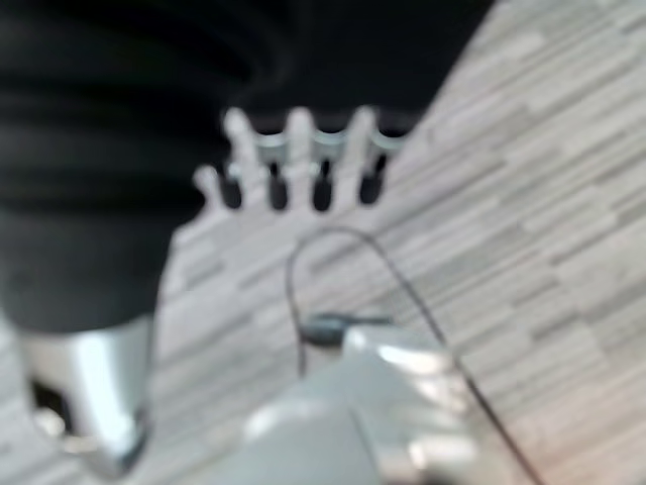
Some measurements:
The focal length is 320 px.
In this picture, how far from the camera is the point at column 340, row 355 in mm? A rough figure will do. 612 millimetres
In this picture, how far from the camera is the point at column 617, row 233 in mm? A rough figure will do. 570 millimetres
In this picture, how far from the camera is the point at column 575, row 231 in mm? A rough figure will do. 577 millimetres
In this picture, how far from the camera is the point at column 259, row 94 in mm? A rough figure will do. 85 millimetres
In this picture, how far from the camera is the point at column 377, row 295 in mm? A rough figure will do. 607 millimetres
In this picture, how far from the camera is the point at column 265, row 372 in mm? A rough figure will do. 633 millimetres
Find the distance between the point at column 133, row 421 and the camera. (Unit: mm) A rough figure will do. 170 millimetres
